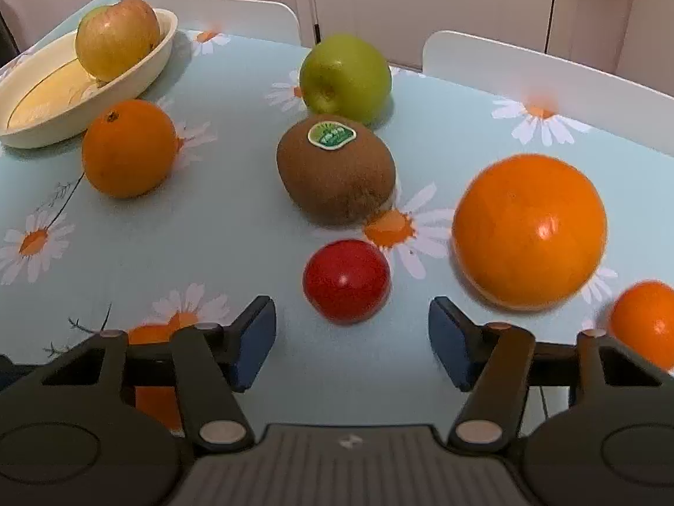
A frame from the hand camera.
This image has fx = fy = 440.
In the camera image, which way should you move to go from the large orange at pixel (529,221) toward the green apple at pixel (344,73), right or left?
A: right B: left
B
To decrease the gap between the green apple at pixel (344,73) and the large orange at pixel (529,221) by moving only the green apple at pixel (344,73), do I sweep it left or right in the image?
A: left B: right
B
